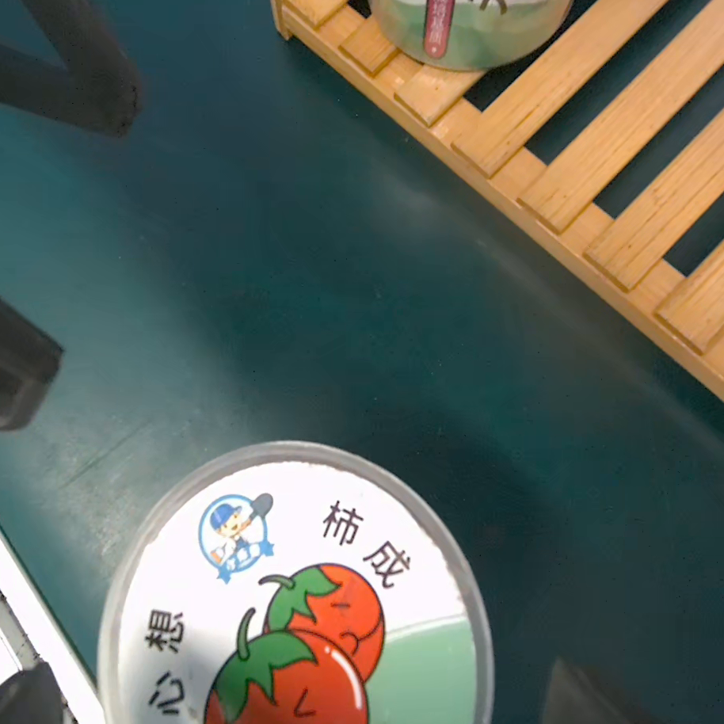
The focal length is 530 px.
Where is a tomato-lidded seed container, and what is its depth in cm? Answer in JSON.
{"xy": [298, 678], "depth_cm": 10.8}
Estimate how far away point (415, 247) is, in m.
0.222
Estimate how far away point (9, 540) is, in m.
0.215
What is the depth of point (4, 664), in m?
0.203
